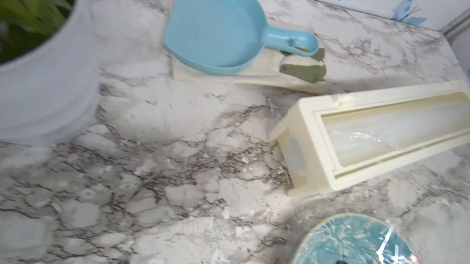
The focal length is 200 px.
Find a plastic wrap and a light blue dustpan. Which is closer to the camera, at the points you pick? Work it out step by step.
Plastic wrap: pixel (352, 238), depth ≈ 24.4 cm
Light blue dustpan: pixel (218, 32), depth ≈ 28.9 cm
Compare the depths: 24.4 < 28.9
Closer to the camera: plastic wrap
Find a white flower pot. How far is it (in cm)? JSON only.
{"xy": [28, 101], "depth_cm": 12.4}
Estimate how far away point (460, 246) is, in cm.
32.2
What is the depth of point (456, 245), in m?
0.320
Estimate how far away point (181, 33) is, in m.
0.269
